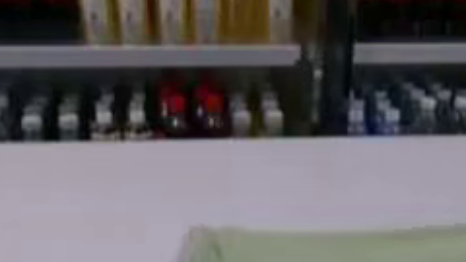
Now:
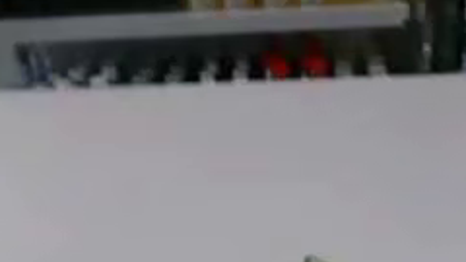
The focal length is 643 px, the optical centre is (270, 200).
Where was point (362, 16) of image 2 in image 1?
[256, 55]
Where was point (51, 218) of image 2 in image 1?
out of view
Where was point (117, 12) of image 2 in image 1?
[9, 42]
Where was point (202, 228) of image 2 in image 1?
out of view
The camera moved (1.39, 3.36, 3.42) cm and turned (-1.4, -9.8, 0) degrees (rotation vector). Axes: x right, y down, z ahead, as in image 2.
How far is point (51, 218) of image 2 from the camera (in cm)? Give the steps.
In image 1: out of view, so can't triangulate
Depth ≈ 38.6 cm
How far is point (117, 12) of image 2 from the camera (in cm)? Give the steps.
In image 1: (9, 42)
Lens distortion: small
Corrected for the turn = (9, 42) rotated by (1.4, 9.8, 0) degrees = (129, 34)
Disparity in y = 34 − 12 = 22 px
Pixels from centre = 34 − 200 = -166 px
Depth = (focal length × move down − pixels from centre × move ahead) / disparity = (643 × 3.36 − (-166) × 3.42) / 22 = (2160.48 − (-567.72)) / 22 = 2728.2 / 22 = 124.0 cm
